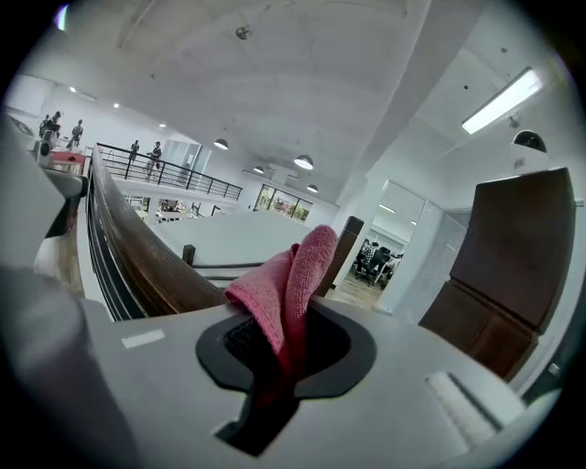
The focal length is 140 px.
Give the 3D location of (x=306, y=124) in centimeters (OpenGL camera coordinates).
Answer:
(41.3, 289.0, -321.4)

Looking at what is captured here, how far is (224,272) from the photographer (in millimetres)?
1700

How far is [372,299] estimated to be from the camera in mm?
2415

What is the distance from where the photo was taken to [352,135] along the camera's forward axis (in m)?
2.873

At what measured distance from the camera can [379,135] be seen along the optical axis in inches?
40.30

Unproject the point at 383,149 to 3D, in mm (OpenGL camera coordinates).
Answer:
(991, 864, -1200)

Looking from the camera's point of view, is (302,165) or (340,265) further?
(302,165)

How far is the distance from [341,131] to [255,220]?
3.227m

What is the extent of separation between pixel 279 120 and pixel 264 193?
14.160 ft

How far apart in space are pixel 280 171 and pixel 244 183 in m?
2.874

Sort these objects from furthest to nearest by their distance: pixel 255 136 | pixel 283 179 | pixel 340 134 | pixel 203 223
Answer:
pixel 283 179 → pixel 255 136 → pixel 340 134 → pixel 203 223

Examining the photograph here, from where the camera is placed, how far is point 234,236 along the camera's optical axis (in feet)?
5.434

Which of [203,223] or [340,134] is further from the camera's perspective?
[340,134]

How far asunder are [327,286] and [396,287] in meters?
1.779

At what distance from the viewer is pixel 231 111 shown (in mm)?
3378

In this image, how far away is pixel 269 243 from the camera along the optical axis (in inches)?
60.36

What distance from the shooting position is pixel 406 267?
6.533 ft
